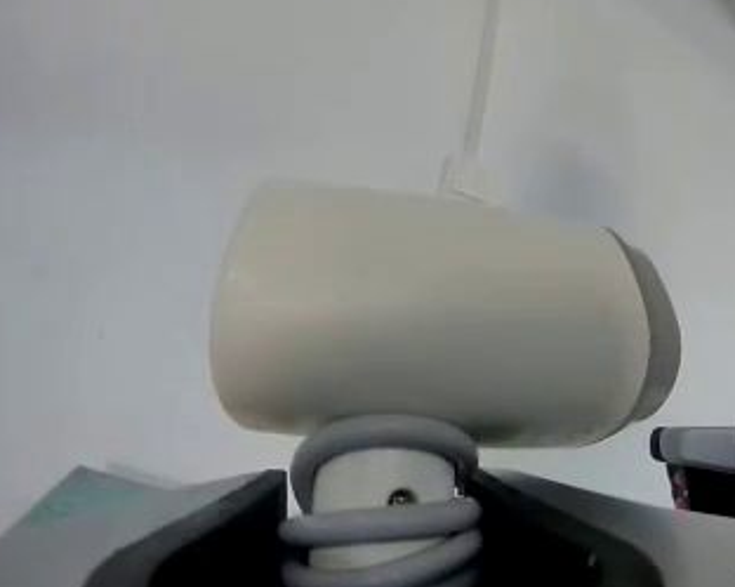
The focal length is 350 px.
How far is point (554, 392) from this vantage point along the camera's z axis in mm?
89

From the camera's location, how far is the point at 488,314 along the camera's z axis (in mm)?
86

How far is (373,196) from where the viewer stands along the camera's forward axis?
0.330 ft

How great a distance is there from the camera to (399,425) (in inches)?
3.45

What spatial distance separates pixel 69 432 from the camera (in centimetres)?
49.0

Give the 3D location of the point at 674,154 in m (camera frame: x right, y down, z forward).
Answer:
(0.740, -0.337, 0.664)

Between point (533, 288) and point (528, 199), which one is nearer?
point (533, 288)

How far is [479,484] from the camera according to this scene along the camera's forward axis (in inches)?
3.53

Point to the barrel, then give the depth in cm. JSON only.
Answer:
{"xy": [427, 333], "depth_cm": 8.5}

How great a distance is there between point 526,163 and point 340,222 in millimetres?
632

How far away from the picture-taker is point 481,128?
593 mm

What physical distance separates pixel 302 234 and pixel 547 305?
67mm

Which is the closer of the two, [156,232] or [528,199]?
[156,232]

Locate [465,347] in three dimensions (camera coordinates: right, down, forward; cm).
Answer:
(2.4, 1.3, 8.6)

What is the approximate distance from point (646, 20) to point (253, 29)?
1.014 m

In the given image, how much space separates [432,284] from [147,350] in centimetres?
57.4

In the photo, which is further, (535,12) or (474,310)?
(535,12)

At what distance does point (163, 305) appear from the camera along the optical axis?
1.708 feet
